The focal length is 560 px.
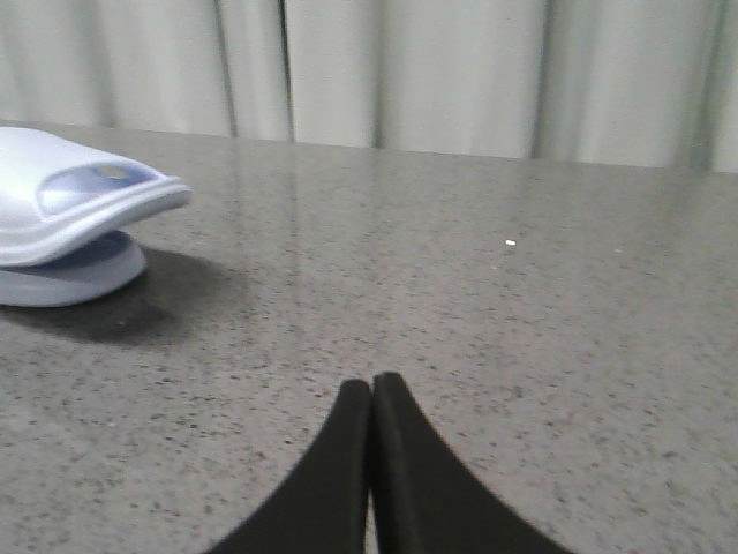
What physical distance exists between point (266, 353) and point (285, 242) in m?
0.134

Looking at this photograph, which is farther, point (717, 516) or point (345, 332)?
point (345, 332)

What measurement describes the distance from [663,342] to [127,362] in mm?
281

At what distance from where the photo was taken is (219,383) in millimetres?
275

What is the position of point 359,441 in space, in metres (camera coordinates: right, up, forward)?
(-0.002, -0.027, 0.087)

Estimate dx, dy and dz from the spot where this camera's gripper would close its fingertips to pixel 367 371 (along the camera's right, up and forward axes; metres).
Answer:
(-0.004, -0.021, 0.165)

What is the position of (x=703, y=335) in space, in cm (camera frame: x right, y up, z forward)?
(17.9, -3.8, 30.9)

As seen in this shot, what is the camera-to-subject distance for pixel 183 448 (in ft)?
0.781

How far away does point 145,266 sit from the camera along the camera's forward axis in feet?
1.257

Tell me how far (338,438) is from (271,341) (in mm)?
223

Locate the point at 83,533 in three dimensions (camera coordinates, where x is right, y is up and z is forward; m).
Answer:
(-0.103, -0.095, 0.202)

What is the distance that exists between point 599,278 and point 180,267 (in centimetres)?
27.6

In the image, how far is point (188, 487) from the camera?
0.220 metres

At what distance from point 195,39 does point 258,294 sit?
1.327ft

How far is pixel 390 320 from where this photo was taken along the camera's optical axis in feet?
1.061

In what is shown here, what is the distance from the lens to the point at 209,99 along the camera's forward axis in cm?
65.6

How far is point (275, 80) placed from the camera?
2.049ft

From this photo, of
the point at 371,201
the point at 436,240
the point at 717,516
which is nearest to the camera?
the point at 717,516

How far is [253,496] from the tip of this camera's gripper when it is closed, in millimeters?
122

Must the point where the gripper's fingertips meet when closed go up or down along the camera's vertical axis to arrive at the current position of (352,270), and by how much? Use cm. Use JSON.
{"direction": "up", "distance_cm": 2.8}

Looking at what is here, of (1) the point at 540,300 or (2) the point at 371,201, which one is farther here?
(2) the point at 371,201

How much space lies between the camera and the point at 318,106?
0.626 metres

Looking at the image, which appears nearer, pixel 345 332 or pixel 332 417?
pixel 332 417

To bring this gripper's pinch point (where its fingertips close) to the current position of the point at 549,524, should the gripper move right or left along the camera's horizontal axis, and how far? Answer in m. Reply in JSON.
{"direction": "right", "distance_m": 0.063}

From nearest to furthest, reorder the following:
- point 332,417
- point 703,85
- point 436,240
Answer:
point 332,417
point 436,240
point 703,85

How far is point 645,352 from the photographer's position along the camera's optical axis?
0.970 feet

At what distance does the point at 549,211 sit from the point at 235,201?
26.5cm
